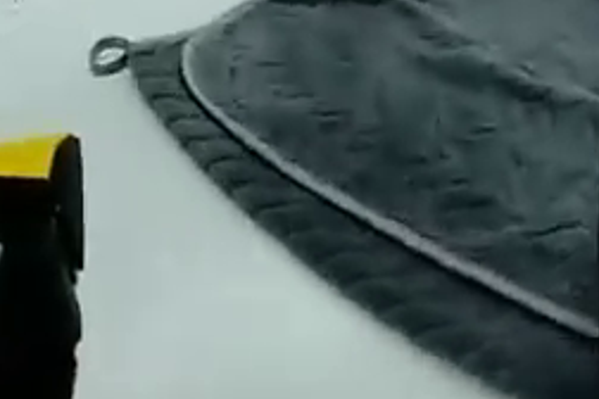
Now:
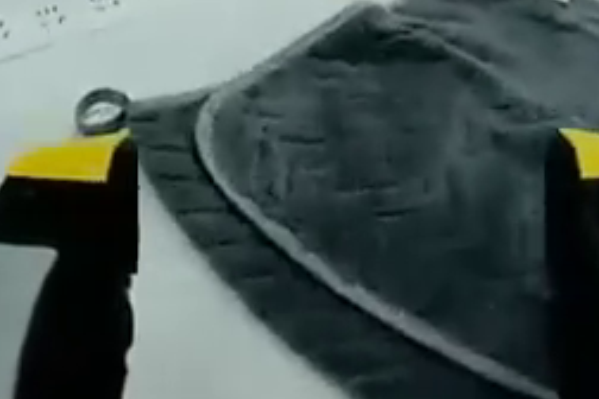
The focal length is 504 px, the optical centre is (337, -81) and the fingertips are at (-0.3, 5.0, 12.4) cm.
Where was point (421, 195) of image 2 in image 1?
[356, 102]
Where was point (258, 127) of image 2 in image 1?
[231, 56]
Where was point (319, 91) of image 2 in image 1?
[280, 27]
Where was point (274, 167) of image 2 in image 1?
[242, 84]
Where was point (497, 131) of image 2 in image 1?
[423, 55]
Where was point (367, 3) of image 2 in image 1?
out of view
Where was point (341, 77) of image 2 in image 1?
[298, 16]
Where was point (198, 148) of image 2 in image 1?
[183, 73]
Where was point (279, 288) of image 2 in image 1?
[240, 169]
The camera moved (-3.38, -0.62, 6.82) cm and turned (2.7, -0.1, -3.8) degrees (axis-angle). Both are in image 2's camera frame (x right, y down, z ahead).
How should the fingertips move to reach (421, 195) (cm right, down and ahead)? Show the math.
Same point in image 1: (356, 102)
Lens distortion: too large to triangulate
Depth by eye ≈ 19.2 cm
Right of the camera ≈ 3.6 cm
Down from the camera ≈ 11.9 cm
From the fingertips = (right, down, depth) - fingertips = (3.6, 11.9, 19.2) - (-0.3, 5.0, 12.4) = (3.9, 6.9, 6.8) cm
Is that point where the fingertips would close? no
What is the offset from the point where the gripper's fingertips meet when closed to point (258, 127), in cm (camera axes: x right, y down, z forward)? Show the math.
Same point in image 1: (231, 56)
Lens distortion: too large to triangulate
Depth by eye ≈ 21.9 cm
Right of the camera ≈ -3.7 cm
Down from the camera ≈ 9.7 cm
From the fingertips = (right, down, depth) - fingertips = (-3.7, 9.7, 21.9) - (-0.3, 5.0, 12.4) = (-3.4, 4.7, 9.5) cm
Is that point where the fingertips would close? no
